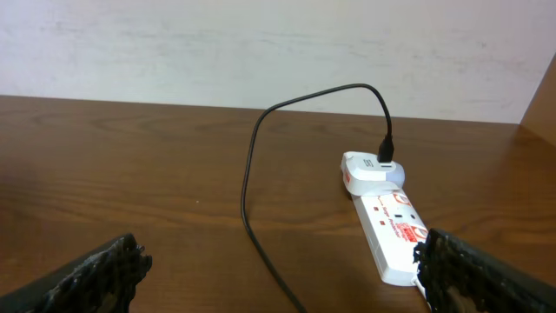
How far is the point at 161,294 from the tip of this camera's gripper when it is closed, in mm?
200

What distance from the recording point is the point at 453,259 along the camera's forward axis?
8.0 centimetres

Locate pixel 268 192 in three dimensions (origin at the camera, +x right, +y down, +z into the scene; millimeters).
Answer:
(-8, 49, 370)

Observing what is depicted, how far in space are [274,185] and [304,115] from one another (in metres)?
0.249

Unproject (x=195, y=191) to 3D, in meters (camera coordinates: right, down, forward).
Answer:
(-0.104, 0.047, 0.364)

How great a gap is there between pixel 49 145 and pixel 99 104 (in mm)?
171

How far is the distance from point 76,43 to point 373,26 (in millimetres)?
575

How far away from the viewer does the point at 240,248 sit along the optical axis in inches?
11.49

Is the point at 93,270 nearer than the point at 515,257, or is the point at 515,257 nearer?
the point at 93,270

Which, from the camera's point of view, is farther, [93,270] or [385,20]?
[385,20]

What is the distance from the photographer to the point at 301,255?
0.288 m

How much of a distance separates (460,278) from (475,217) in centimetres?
34.2

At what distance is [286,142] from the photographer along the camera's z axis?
48.7 cm

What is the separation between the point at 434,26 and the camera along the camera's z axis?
0.528 metres

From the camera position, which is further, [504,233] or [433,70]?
[433,70]

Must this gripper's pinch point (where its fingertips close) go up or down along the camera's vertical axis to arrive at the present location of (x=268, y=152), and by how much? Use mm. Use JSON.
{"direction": "up", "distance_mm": 39}

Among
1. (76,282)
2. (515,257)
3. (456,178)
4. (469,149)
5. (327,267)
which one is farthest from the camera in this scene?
(469,149)

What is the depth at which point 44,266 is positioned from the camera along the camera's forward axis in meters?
0.263

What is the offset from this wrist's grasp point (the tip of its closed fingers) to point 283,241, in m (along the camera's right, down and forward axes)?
(0.009, 0.058, 0.208)

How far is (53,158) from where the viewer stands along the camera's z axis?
1.355 feet

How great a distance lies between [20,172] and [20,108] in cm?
26.0

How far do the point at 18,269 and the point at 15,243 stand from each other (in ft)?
0.129

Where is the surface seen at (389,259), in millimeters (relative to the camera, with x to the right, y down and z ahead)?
(108, 98, 264)

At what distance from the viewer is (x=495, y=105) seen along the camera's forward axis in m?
0.604

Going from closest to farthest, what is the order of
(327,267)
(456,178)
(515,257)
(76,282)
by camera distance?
(76,282), (327,267), (515,257), (456,178)

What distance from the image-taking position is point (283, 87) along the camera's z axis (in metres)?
0.590

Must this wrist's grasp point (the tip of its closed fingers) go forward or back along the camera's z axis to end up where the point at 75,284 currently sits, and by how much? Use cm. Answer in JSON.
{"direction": "back", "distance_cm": 2.9}
